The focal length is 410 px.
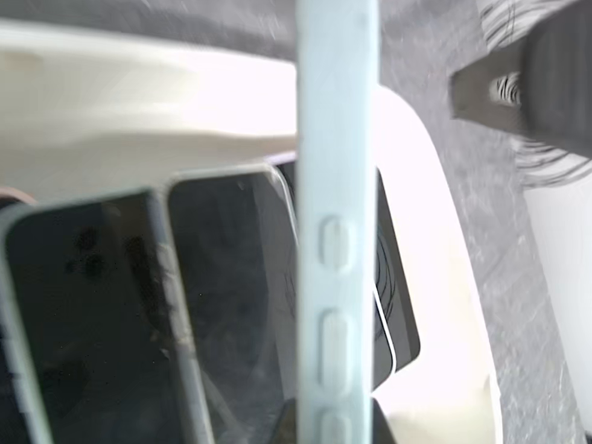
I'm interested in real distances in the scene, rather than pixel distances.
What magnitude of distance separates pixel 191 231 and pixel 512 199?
518 mm

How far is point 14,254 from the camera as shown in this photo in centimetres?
16.3

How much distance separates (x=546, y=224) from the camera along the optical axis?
629mm

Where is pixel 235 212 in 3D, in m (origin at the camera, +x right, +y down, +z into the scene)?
(-0.030, -0.005, 0.211)

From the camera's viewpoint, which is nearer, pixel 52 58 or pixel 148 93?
pixel 52 58

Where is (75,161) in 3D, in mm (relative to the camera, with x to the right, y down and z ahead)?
(-115, -31, 220)

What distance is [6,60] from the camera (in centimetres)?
14.7

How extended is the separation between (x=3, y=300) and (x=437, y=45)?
1.711ft

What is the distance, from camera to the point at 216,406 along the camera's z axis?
7.47 inches

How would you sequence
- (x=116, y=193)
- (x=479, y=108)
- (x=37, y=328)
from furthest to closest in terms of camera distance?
1. (x=116, y=193)
2. (x=37, y=328)
3. (x=479, y=108)

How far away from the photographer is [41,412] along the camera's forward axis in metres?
0.160

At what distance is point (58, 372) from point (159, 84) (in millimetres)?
118

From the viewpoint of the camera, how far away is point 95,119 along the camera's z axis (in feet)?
0.665

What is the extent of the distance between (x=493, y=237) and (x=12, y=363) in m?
0.496

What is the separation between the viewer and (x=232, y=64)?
0.197m

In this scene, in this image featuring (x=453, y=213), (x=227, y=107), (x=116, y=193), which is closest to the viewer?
(x=116, y=193)

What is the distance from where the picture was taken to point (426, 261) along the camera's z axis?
34.2 cm

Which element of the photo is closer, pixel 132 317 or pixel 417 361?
pixel 132 317

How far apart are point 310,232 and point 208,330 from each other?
5.99 inches

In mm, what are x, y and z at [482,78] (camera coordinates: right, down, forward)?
(69, -49, 140)

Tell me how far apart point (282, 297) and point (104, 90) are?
126 millimetres

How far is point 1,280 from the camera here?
159 millimetres

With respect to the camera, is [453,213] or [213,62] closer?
[213,62]
